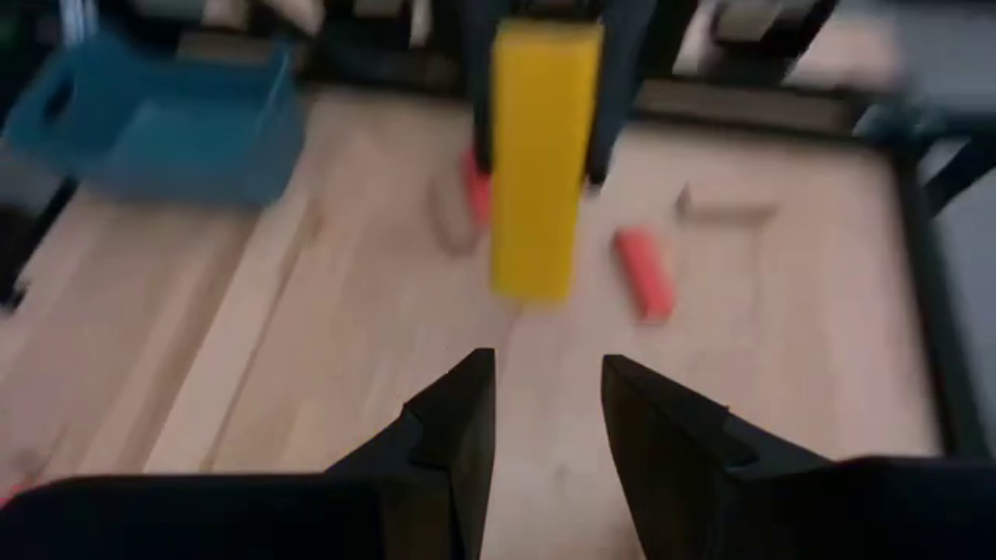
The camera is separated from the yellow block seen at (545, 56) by 12.2 cm.
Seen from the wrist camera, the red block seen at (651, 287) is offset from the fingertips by 10.4 cm to the right.
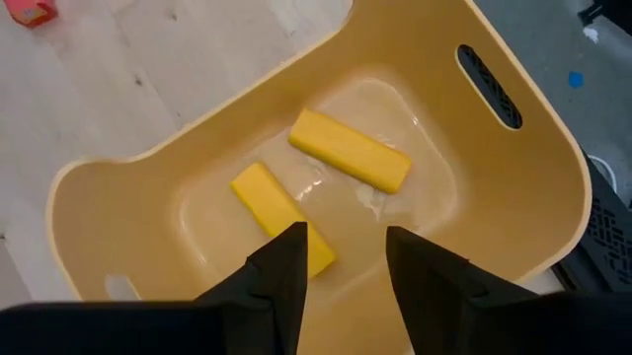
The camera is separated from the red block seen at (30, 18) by 21.6 cm.
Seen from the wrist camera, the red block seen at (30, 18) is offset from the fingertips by 20.6 cm to the left.
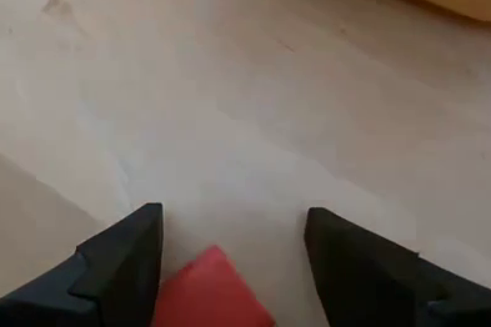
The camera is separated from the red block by 9.8 cm.
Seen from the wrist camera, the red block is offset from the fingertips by 0.7 cm to the left.
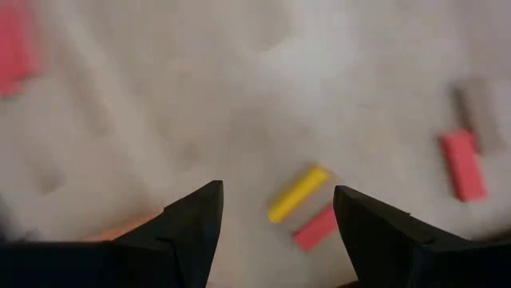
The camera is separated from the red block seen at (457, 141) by 26.0 cm.
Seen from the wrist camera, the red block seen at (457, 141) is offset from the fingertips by 19.2 cm to the right.
